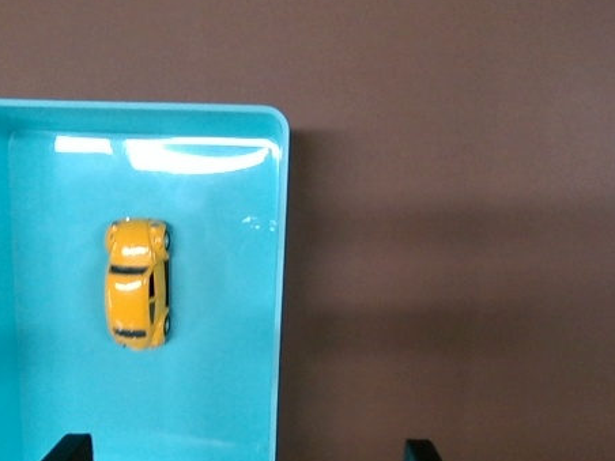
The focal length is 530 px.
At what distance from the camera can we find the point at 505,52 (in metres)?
0.410

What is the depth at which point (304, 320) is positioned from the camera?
0.430m

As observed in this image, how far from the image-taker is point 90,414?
43.9 cm

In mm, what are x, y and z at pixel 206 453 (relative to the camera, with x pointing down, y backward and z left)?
(194, -441, 88)

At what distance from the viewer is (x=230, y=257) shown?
42.5 centimetres

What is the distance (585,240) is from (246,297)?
0.892ft

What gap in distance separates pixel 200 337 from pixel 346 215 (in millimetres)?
157

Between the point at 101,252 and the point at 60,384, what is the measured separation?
123mm

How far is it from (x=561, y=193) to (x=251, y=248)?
246mm

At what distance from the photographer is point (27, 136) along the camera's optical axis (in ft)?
1.366

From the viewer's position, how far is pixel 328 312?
0.429 meters

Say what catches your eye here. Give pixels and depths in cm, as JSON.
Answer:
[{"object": "yellow beetle car", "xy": [138, 283], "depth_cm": 39.0}, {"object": "teal bin", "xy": [225, 346], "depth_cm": 43.2}]

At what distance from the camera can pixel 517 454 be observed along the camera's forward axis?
1.441 feet

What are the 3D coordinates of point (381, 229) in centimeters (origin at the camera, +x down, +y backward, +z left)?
(0.0, -42.2, -5.8)

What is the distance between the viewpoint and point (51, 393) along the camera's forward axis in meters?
0.437
